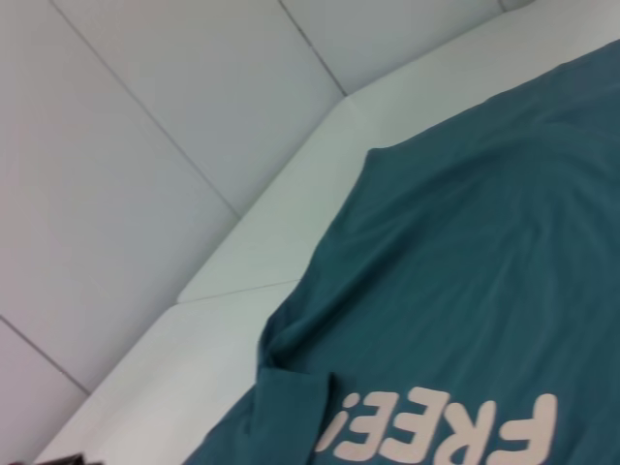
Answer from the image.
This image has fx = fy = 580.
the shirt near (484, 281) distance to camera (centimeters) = 43.7
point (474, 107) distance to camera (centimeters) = 71.3
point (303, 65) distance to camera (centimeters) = 117.2
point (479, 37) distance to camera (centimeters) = 92.4
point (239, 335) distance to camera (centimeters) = 65.5
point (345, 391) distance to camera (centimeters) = 44.4
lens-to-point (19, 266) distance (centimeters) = 82.4
